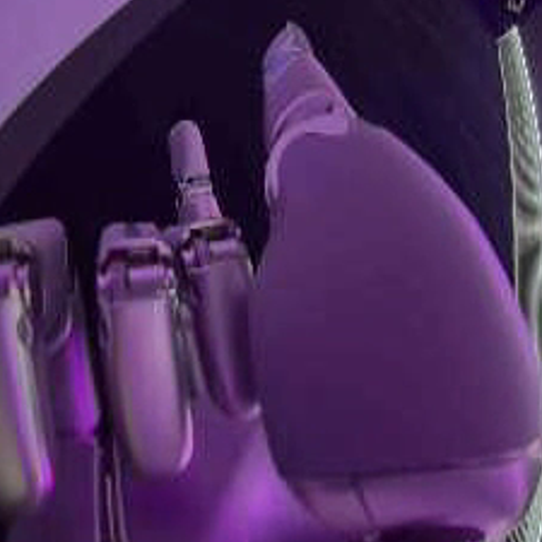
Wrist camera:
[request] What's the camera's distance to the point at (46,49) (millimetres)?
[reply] 186
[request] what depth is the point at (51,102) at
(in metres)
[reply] 0.255
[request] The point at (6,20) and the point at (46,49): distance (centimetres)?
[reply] 6.2
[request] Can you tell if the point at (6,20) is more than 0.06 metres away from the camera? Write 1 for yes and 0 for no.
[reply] 1
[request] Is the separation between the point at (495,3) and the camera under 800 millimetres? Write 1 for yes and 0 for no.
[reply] 0
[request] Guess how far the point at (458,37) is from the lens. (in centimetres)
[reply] 154.0
